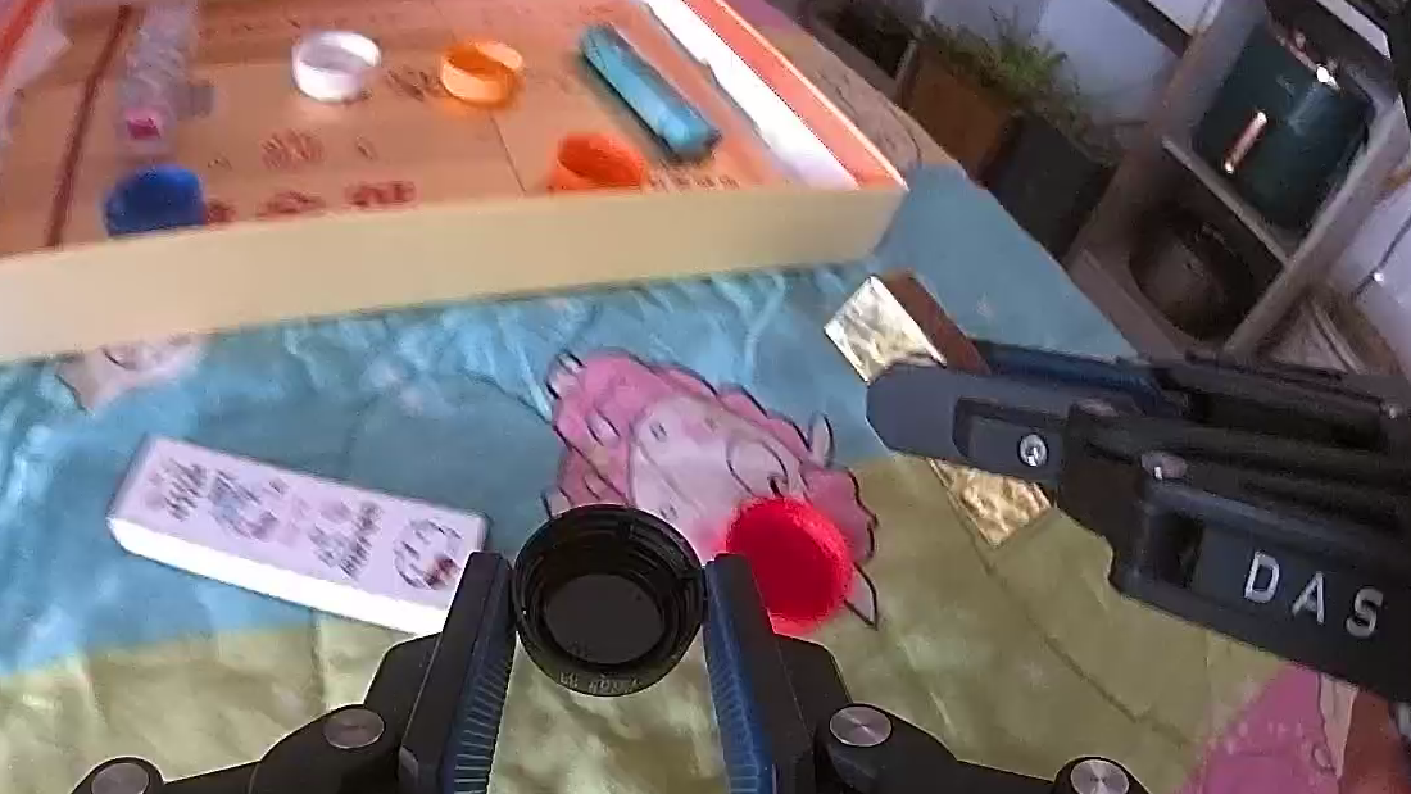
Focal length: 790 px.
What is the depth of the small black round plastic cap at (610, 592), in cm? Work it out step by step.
Real size ~ 3.0 cm
Opposite edges: (610, 506), (610, 697)
Apparent size = 697 - 506 = 191 px
Distance = focal length * real size / apparent size = 790 * 3.0 / 191 = 12.4 cm
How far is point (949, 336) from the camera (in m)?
0.157
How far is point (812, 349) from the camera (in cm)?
22.5
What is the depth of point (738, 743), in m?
0.082
